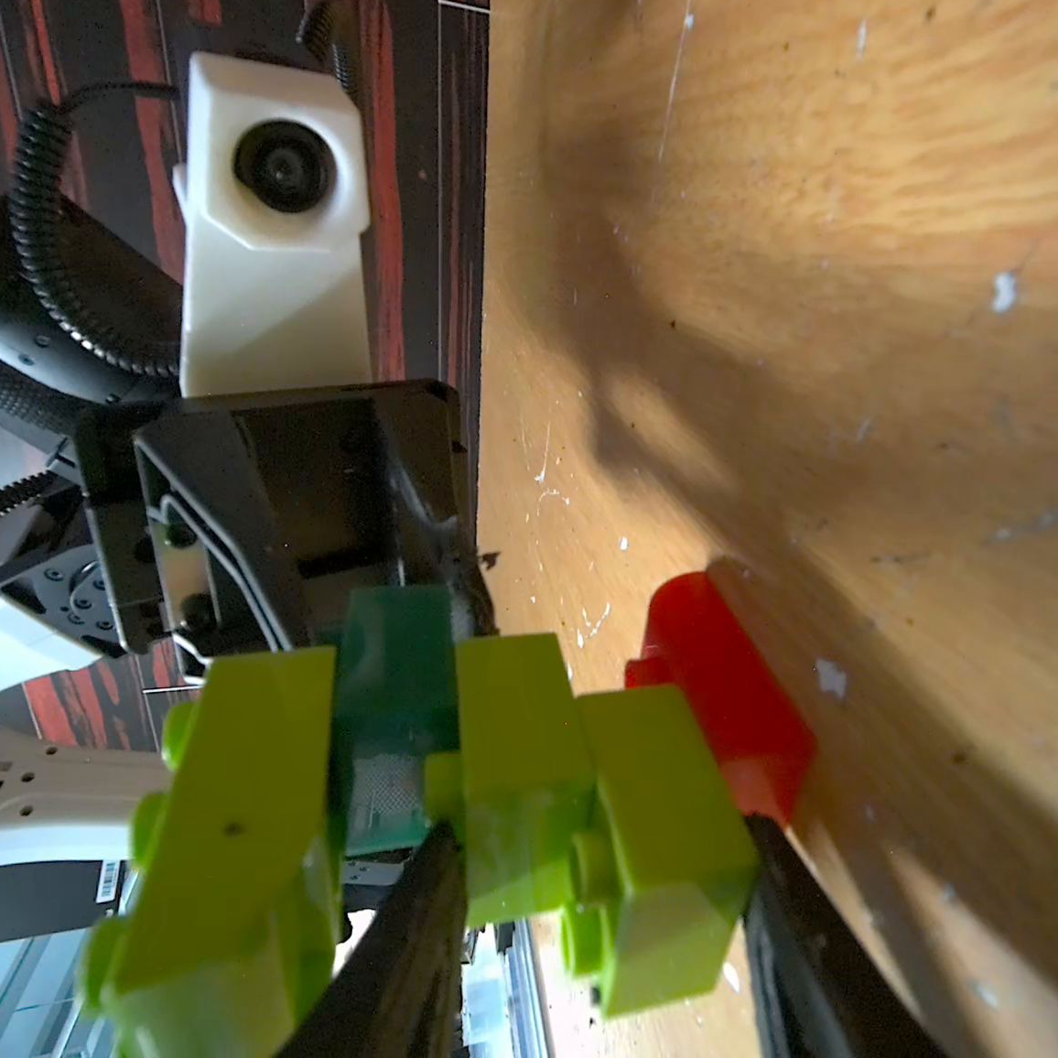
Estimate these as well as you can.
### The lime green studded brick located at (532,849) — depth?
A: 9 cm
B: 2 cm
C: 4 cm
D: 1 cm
A

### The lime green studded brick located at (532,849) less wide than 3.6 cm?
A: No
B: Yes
B

